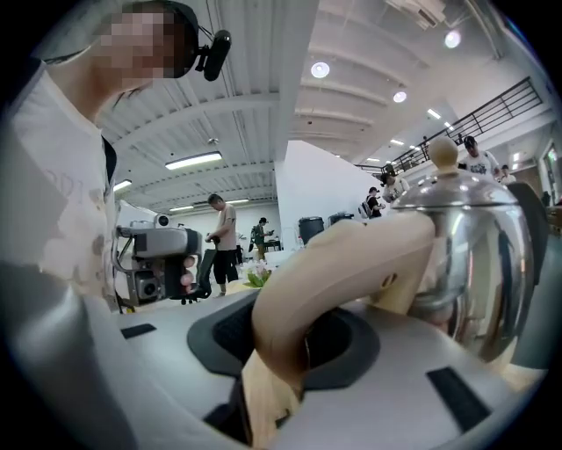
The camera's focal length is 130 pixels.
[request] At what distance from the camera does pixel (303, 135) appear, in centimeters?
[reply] 562.8 cm
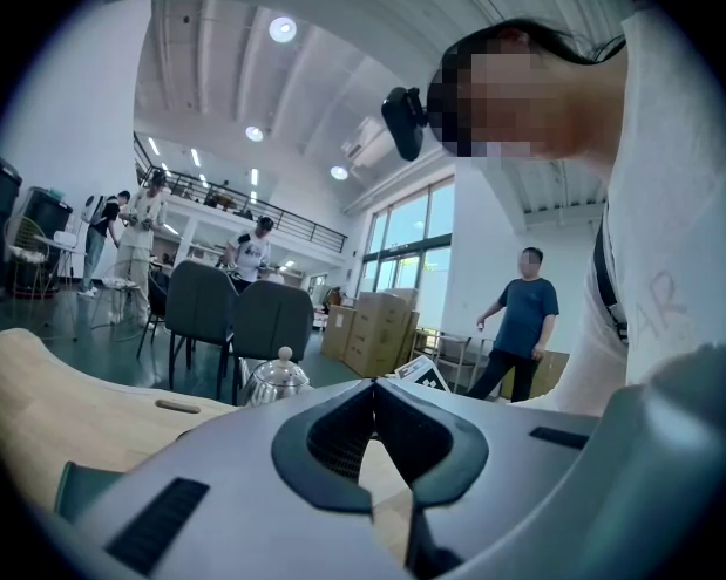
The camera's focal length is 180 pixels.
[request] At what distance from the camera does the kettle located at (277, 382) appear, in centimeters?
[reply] 25.5 cm
